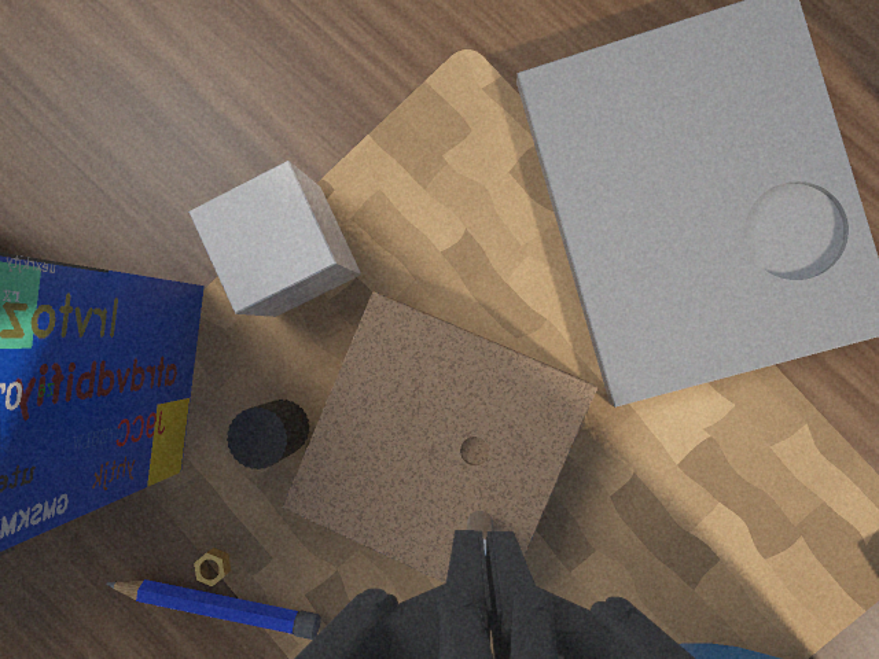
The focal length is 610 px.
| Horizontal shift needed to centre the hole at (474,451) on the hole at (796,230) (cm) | 15.1 |
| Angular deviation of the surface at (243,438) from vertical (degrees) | 90 |
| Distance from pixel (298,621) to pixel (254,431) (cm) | 8.6 |
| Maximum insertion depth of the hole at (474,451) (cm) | 0.3 |
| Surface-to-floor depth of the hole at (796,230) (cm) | 0.4 |
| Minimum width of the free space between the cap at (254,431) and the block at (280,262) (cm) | 3.6 |
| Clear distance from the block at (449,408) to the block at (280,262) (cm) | 1.5 |
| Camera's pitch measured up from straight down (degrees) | 5 |
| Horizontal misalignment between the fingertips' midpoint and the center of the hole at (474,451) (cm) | 0.8 |
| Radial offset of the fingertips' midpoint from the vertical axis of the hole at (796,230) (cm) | 15.1 |
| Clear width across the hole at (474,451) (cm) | 1.1 |
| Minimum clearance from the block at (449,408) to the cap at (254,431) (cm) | 0.9 |
